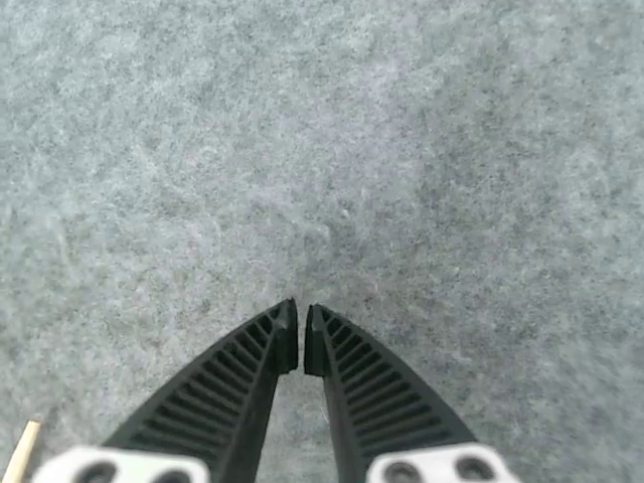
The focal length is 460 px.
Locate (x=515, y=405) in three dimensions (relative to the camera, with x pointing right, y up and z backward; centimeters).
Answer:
(6.0, -5.1, -13.8)

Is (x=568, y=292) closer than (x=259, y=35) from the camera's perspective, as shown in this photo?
Yes

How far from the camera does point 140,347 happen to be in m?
0.166

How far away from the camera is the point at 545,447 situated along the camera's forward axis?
13.4 centimetres

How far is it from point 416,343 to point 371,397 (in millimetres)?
58

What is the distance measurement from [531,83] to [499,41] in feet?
0.064

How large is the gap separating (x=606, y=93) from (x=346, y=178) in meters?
0.090

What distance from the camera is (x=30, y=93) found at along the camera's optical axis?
200 mm

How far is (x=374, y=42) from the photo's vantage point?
6.79 inches

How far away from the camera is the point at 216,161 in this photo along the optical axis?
0.575 ft

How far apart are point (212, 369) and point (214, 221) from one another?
0.252 ft

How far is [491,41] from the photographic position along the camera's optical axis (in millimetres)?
163

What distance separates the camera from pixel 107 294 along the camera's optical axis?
0.174 meters

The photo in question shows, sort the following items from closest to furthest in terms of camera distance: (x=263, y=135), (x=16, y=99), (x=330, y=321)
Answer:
(x=330, y=321), (x=263, y=135), (x=16, y=99)

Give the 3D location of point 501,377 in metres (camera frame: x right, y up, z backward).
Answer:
(0.056, -0.043, -0.140)

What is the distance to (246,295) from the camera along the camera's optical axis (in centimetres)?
16.2

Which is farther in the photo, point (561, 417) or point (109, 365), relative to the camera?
point (109, 365)

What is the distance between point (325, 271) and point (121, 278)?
0.079 metres

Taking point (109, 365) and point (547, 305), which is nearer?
point (547, 305)

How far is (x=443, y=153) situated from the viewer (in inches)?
6.23

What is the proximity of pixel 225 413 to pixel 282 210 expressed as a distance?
0.087 meters

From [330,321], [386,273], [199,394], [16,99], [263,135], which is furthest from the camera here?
[16,99]

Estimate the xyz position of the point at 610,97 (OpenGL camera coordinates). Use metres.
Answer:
(0.096, 0.046, -0.151)
